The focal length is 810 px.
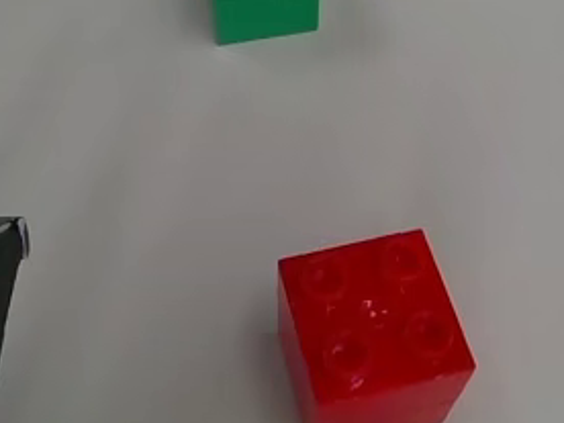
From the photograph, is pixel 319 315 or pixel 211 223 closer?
pixel 319 315

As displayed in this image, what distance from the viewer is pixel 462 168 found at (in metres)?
0.215

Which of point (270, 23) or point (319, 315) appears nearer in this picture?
point (319, 315)

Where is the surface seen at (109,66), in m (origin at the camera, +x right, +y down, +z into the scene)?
(-0.050, -0.042, 0.232)

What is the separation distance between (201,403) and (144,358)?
17 millimetres

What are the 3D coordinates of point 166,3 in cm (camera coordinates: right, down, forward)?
(-3.5, -6.4, 24.4)

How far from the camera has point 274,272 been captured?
0.198 meters

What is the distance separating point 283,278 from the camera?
156 millimetres

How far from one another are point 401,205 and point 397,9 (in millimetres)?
70

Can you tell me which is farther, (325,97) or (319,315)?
(325,97)

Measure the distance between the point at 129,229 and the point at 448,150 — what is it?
87mm

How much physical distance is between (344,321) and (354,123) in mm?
84

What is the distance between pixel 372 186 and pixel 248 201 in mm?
33

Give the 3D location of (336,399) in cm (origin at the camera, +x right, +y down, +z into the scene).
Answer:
(0.9, 3.3, 14.5)

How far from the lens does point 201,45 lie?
0.236 metres

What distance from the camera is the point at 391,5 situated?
9.61 inches

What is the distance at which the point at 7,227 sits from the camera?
0.095 metres

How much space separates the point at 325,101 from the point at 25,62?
0.291ft

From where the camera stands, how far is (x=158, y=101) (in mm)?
226

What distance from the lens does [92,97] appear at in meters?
0.226

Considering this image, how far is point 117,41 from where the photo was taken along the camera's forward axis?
9.31 inches
